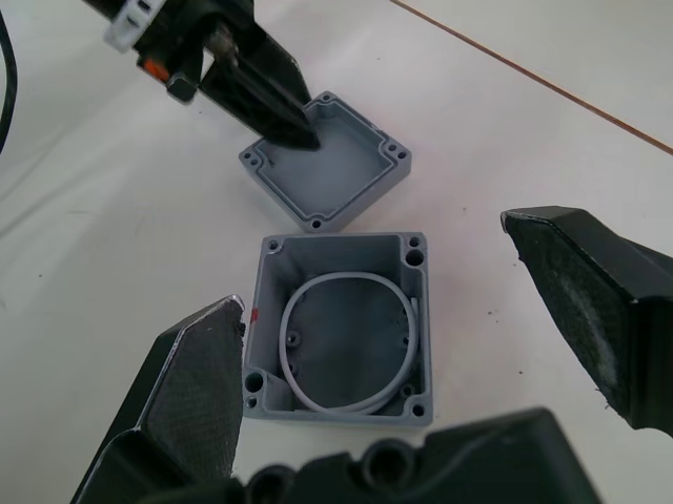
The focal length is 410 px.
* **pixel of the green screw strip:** not in the image
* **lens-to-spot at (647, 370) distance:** 63 mm
